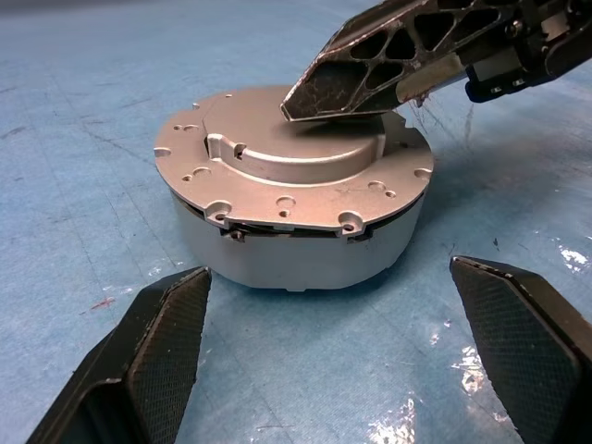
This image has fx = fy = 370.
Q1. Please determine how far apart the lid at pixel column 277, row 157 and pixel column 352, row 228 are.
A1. 3.1 cm

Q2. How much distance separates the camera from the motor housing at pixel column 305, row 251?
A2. 10.5 cm

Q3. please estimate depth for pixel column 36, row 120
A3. 21.1 cm

